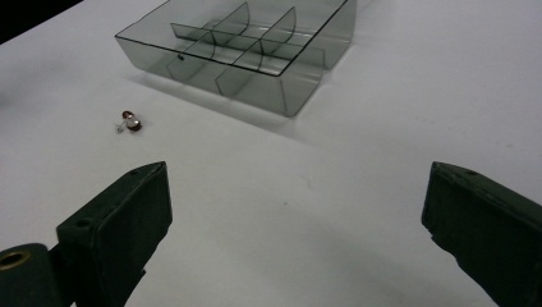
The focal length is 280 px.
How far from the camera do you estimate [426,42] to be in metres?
0.236

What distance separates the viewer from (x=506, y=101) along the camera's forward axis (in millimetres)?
181

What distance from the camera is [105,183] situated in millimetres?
199

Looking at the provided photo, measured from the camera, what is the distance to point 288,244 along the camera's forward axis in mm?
147

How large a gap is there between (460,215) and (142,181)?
8.6 centimetres

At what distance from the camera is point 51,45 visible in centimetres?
38.3

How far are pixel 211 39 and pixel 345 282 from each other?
0.239 m

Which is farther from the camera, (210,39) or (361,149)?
(210,39)

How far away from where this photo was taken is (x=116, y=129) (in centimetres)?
23.7

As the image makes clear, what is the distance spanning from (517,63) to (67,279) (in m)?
0.280

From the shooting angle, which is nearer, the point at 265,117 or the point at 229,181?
the point at 229,181

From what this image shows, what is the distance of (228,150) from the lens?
19.8 cm

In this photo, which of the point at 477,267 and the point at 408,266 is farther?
the point at 408,266

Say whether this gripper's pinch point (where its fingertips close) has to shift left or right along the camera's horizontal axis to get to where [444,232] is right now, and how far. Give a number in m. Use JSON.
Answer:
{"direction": "right", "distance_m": 0.043}

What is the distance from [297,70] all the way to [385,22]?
5.73 inches

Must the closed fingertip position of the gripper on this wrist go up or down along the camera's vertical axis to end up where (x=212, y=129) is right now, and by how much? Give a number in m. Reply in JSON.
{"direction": "up", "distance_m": 0.025}

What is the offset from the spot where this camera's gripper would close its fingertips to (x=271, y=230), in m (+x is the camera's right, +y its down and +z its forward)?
(-0.008, 0.036, 0.042)

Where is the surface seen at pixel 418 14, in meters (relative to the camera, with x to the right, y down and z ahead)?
(0.143, -0.133, 0.266)

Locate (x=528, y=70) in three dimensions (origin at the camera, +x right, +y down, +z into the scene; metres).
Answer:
(0.182, -0.058, 0.195)

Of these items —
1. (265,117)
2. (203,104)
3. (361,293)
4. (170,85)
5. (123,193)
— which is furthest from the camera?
(170,85)

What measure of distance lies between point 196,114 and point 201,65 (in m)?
0.041

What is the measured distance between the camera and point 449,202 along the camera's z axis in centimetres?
7.9

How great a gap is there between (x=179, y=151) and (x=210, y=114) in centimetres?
4.1

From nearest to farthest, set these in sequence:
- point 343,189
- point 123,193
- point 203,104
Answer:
point 123,193 → point 343,189 → point 203,104

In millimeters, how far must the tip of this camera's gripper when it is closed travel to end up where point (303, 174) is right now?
63

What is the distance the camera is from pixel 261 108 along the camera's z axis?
212 mm

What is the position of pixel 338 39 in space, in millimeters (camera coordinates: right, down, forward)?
(54, -92, 222)
